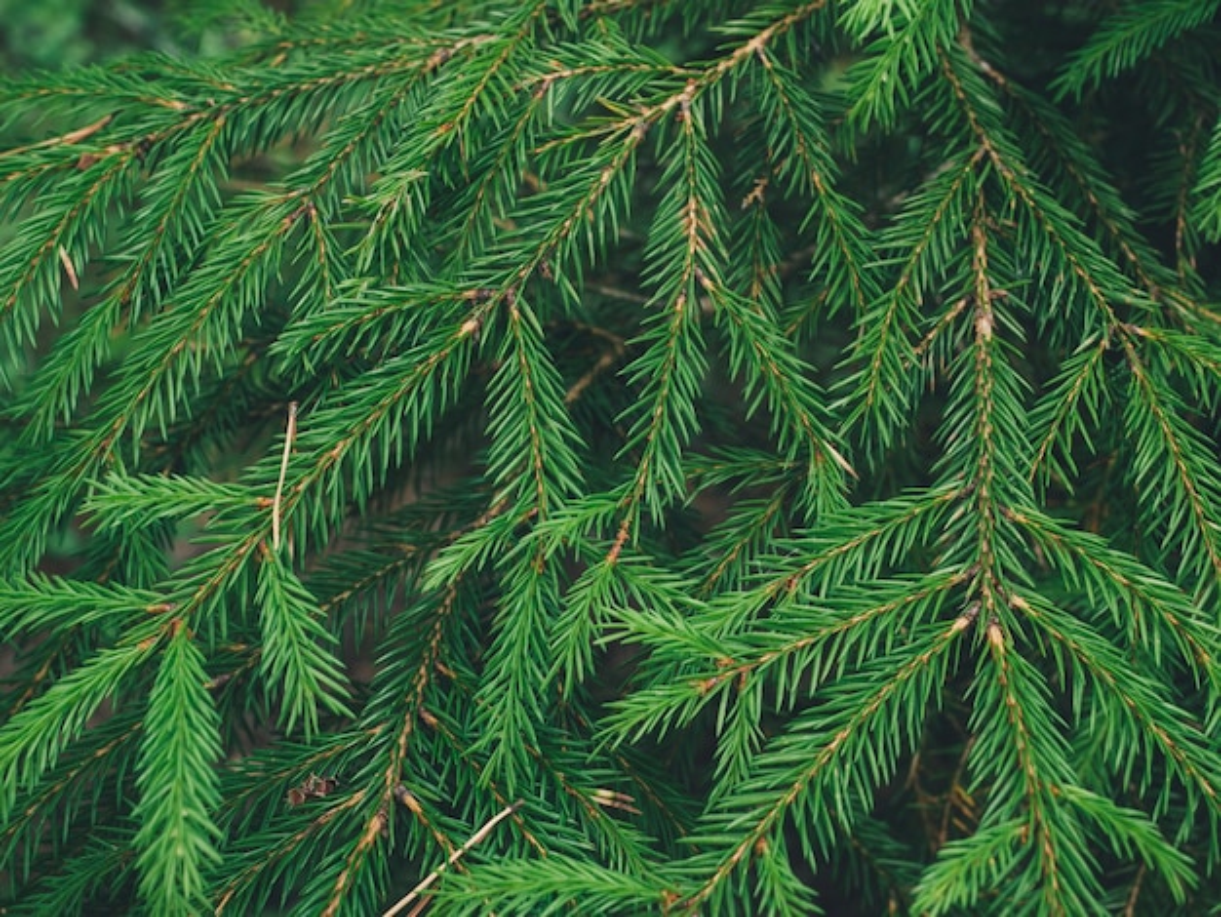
Q1. Before I go further, how long is the pale dry stick near <283, 475>? Use inches. Leave out the unit.
A1. 2.4

Q2. Tell me the distance from the viewpoint to the pale dry stick near <283, 475>. Use inches. Leave out the unit.
A2. 26.7

